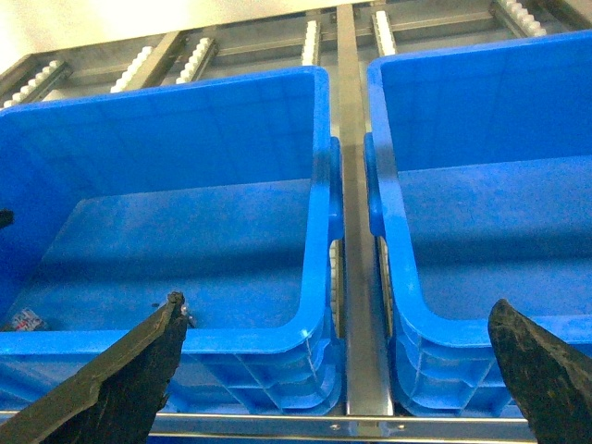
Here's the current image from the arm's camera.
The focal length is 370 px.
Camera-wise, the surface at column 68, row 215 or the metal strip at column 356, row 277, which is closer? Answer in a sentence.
The closer one is the metal strip at column 356, row 277.
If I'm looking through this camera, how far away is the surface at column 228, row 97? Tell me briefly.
0.426 meters from the camera.
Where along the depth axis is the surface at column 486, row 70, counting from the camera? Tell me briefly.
Estimated at 0.392 meters.
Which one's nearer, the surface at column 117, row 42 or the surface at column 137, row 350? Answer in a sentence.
The surface at column 137, row 350 sits closer.
